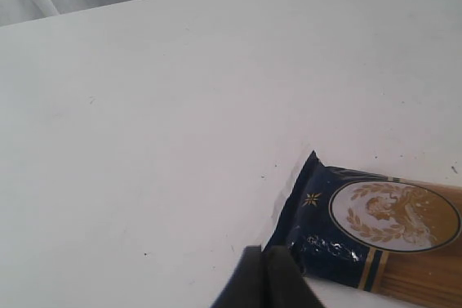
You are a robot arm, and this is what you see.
[request] How far are the tips of the gripper jaws from the glossy spaghetti pack at column 408, row 244 (inches)?
[reply] It's 5.1 inches.
